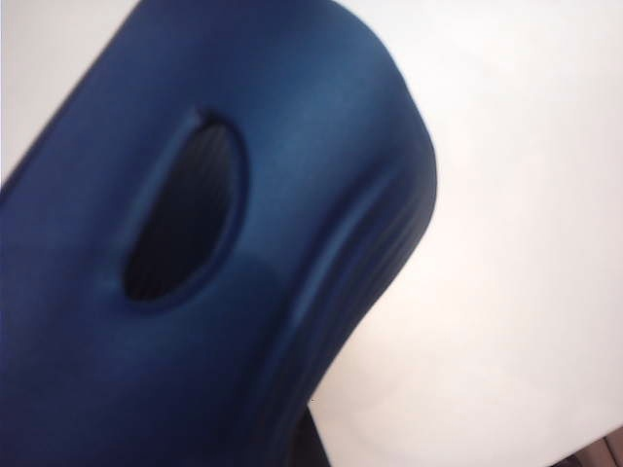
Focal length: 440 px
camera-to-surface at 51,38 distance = 0.230 m
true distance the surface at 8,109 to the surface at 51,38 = 0.043 m
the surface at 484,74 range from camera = 0.243 m
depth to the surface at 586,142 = 0.239 m
